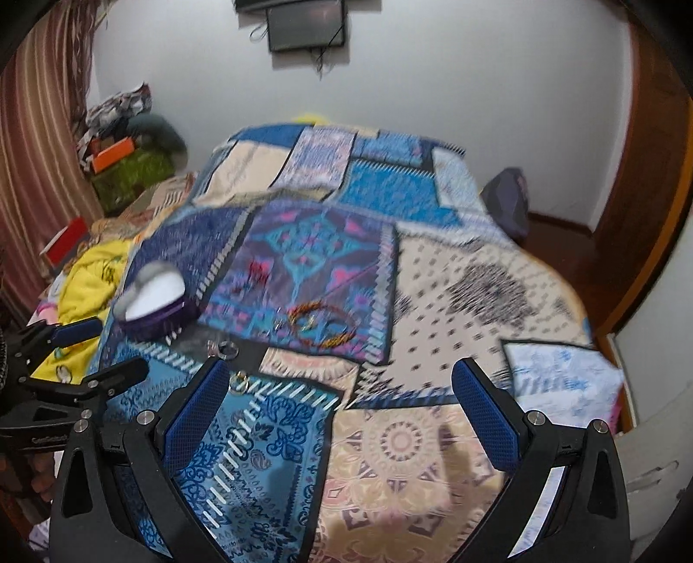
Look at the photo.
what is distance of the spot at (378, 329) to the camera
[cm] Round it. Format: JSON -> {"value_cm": 26}
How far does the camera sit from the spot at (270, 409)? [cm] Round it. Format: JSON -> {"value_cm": 19}
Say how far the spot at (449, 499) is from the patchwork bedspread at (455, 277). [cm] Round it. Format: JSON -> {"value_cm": 23}
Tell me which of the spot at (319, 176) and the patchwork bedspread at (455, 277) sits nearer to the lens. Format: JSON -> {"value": "patchwork bedspread at (455, 277)"}
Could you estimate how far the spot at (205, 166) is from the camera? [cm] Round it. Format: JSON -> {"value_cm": 63}
